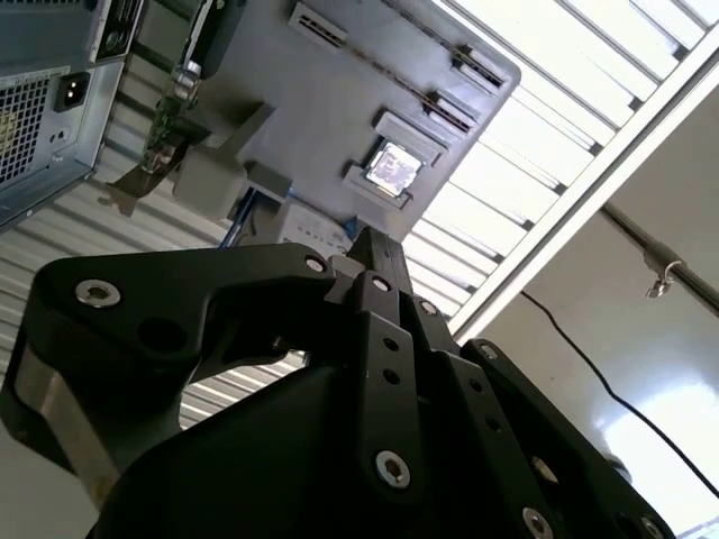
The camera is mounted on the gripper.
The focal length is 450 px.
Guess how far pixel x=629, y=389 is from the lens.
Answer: 165 cm
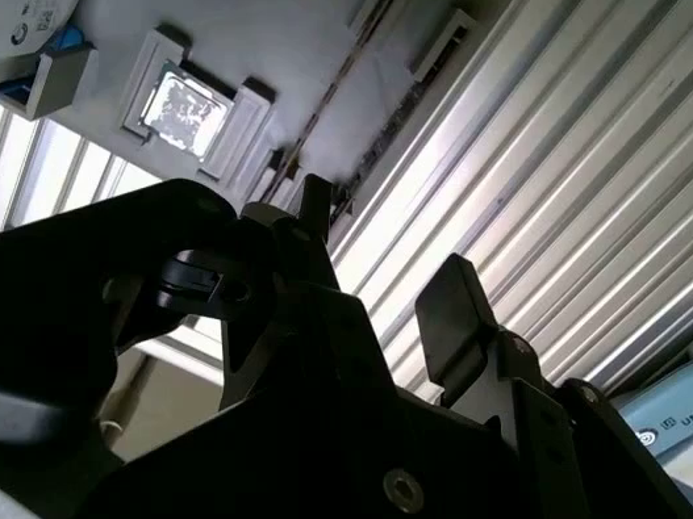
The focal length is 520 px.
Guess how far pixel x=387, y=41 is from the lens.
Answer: 25 cm
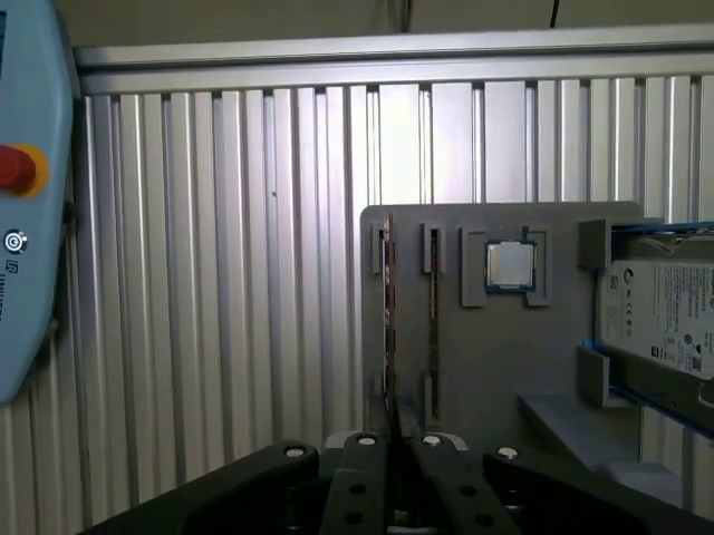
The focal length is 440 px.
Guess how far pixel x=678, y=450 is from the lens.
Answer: 33 cm
